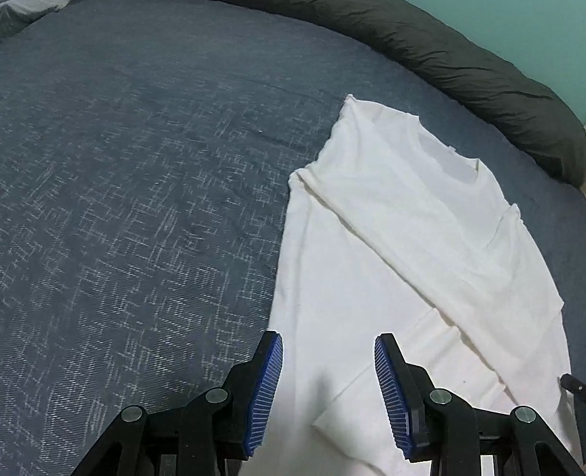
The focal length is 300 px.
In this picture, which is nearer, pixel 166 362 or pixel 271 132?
pixel 166 362

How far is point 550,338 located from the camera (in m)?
0.310

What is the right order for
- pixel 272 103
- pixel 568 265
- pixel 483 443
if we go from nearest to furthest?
1. pixel 483 443
2. pixel 272 103
3. pixel 568 265

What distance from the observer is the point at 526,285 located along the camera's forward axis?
347mm

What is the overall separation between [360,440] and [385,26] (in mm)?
868

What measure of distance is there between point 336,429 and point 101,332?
171 millimetres

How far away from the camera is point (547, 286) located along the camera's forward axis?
1.235 feet

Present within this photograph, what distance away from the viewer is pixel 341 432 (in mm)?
175

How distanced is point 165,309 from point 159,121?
19.8 cm

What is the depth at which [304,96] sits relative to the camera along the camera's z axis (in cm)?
38.7

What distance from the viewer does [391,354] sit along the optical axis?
97 mm

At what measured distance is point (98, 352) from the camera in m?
0.145

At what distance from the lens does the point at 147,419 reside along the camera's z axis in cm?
6.6

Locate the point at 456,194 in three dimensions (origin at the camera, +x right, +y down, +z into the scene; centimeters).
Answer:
(24.4, -7.1, 40.0)

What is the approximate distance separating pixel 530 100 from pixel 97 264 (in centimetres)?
112.9

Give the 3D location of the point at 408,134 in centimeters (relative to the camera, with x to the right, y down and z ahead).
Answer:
(17.6, -16.8, 42.6)

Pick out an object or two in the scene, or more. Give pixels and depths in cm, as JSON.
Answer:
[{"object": "blue bedspread", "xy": [111, 198], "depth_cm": 20.3}, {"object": "white shirt", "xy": [422, 242], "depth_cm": 30.3}]

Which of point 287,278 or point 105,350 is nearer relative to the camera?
point 105,350
